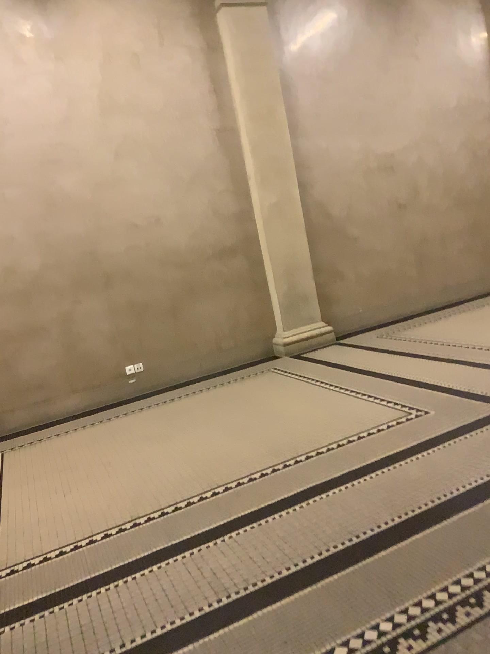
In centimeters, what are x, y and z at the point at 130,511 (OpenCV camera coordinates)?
(-66, 110, 313)

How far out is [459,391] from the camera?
13.5ft

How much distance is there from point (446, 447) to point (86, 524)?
211 centimetres

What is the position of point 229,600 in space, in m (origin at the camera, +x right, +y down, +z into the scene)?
(-0.06, 1.11, 2.15)

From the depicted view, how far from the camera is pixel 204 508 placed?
2990 mm

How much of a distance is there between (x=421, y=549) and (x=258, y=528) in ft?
2.57

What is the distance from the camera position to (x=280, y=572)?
2268 mm

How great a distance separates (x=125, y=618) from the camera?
85.2 inches

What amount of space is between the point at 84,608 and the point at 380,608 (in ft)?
4.01

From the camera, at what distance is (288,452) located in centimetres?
356

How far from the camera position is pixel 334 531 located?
2492 mm

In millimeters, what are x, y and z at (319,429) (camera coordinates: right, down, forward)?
(536, 779, 3871)

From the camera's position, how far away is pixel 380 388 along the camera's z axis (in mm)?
4562

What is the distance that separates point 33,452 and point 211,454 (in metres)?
1.77

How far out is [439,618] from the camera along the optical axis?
72.9 inches

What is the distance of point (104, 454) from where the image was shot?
417 centimetres
